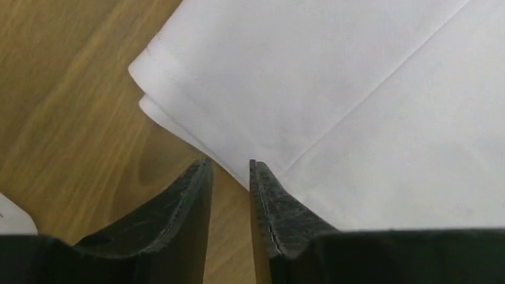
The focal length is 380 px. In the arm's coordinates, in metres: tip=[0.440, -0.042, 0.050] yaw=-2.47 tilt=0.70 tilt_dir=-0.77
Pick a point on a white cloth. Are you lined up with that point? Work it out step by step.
White cloth: pixel (362, 46)
Spot straight below the gripper: (238, 148)
Offset right in the picture ≈ 0.053 m
Offset up in the picture ≈ 0.046 m
Picture right, in the arm's axes = (cos(yaw), sin(yaw)) = (cos(-2.47), sin(-2.47)) = (-0.783, -0.622)
Picture up, in the arm's axes = (-sin(yaw), cos(yaw)) = (0.622, -0.783)
Move = offset right × picture right + offset up × picture up = 0.053 × (-0.783, -0.622) + 0.046 × (0.622, -0.783) = (-0.013, -0.069) m
New position = tip + move = (0.440, -0.042) + (-0.013, -0.069) = (0.427, -0.111) m
Length of the move = √((-0.013)² + (-0.069)²) = 0.070 m
Lined up (within 0.02 m)? 0.070 ≥ 0.02, so no
